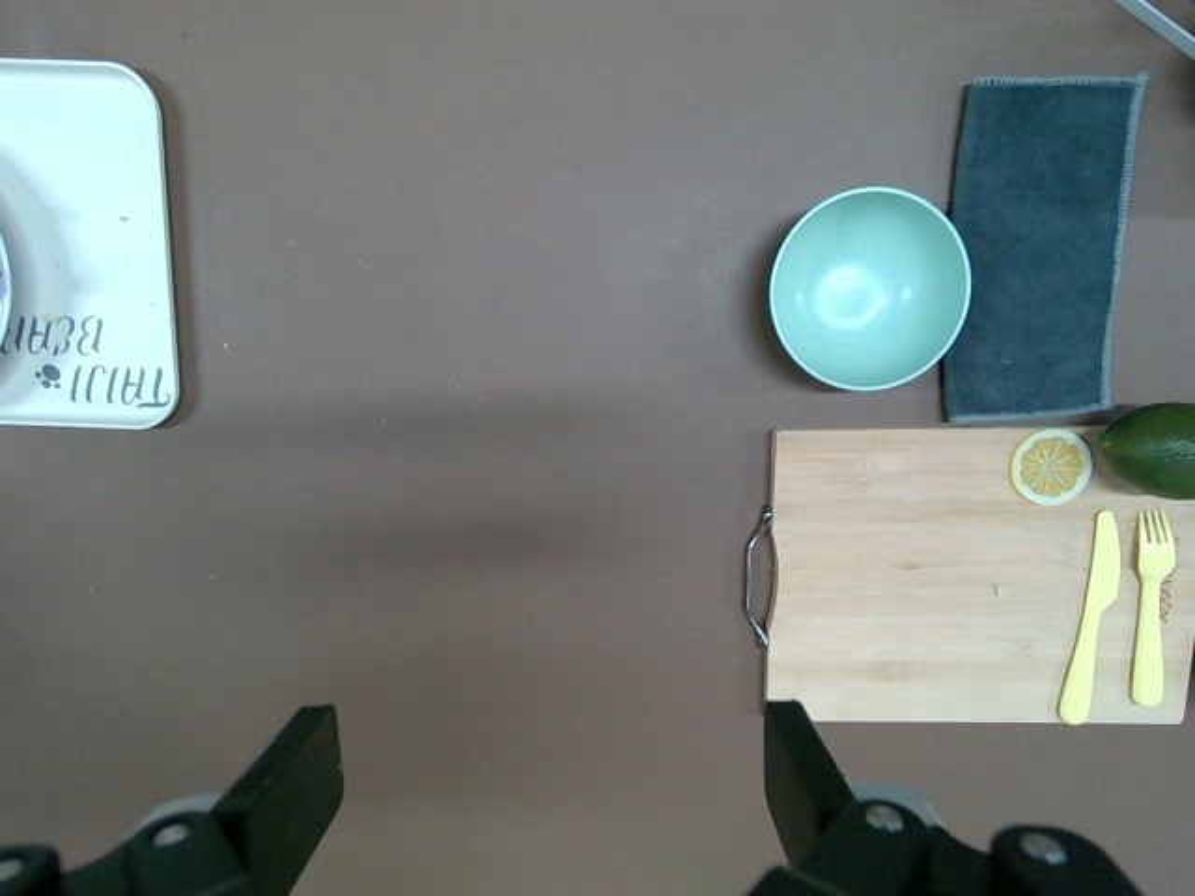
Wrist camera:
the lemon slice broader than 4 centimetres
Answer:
yes
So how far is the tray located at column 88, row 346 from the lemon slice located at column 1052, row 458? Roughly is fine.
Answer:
Between the tray located at column 88, row 346 and the lemon slice located at column 1052, row 458, the distance is 74 centimetres.
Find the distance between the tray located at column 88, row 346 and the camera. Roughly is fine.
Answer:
The tray located at column 88, row 346 is at a depth of 55 centimetres.
